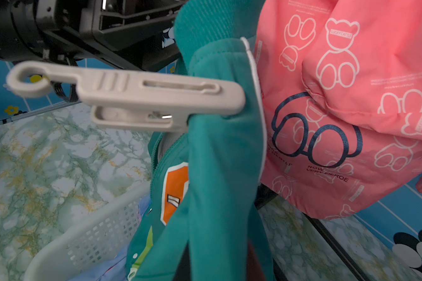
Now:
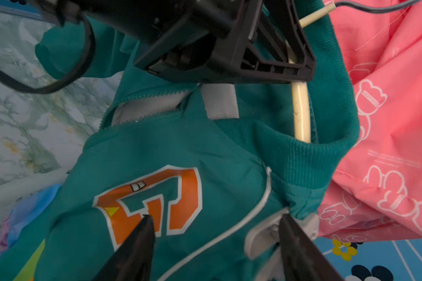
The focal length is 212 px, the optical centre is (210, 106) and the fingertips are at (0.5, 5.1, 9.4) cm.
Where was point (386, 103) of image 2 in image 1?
[363, 29]
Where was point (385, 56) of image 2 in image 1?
out of view
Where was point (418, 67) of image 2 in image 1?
out of view
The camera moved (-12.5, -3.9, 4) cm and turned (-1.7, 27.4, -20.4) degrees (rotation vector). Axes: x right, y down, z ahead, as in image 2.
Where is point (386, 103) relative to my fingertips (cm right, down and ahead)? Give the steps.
Match in image 1: (363, 29)
Lens distortion: small
With the camera's turn undone = (363, 29) rotated by (1.7, -27.4, 20.4) degrees = (257, 69)
Parallax in x = 257 - 386 = -129 px
Pixels from centre = 257 - 210 = 47 px
Depth = (focal length * move right - pixels from centre * move ahead) / parallax = (212 * (-12.5) - 47 * 4) / (-129) = (-2650 - 188) / (-129) = -2838 / (-129) = 22.0 cm
Right of the camera = (x - centre x) * depth / focal length = (386 - 210) * 22.0 / 212 = 18.3 cm
Down from the camera = (y - centre y) * depth / focal length = (103 - 106) * 22.0 / 212 = -0.3 cm
Offset = (right, down, depth) - fingertips = (18.3, -0.3, 22.0) - (0.5, 5.1, 9.4) = (17.8, -5.4, 12.6) cm
Is that point where the fingertips would close? no
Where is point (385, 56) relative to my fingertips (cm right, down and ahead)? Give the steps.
Match in image 1: out of view, so can't triangulate
Depth: about 22.1 cm
Right of the camera: about 18.2 cm
Down from the camera: about -4.8 cm
Offset = (right, down, depth) - fingertips = (18.2, -4.8, 22.1) - (0.5, 5.1, 9.4) = (17.7, -9.9, 12.7) cm
Is that point where the fingertips would close? no
